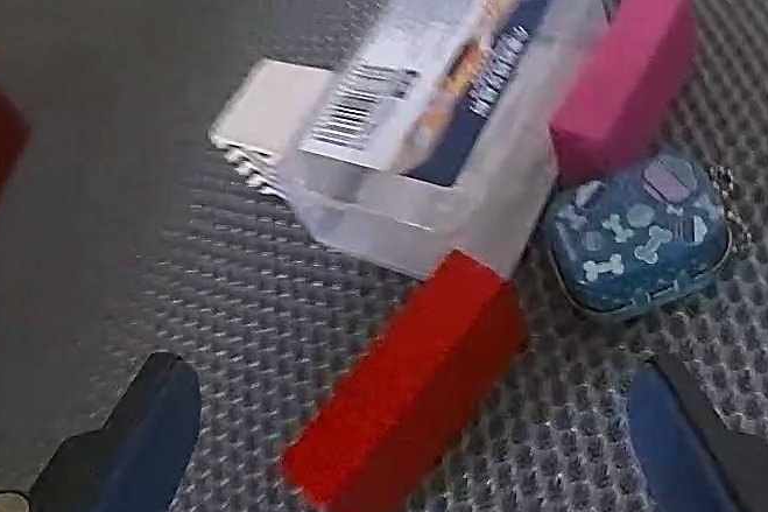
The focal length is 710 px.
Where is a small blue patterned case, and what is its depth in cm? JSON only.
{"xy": [639, 238], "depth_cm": 13.5}
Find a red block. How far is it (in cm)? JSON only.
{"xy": [445, 349], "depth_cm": 12.8}
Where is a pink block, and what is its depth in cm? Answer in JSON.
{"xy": [606, 123], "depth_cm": 14.5}
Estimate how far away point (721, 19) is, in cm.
17.5
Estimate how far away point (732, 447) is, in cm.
7.7
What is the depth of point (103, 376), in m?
0.170
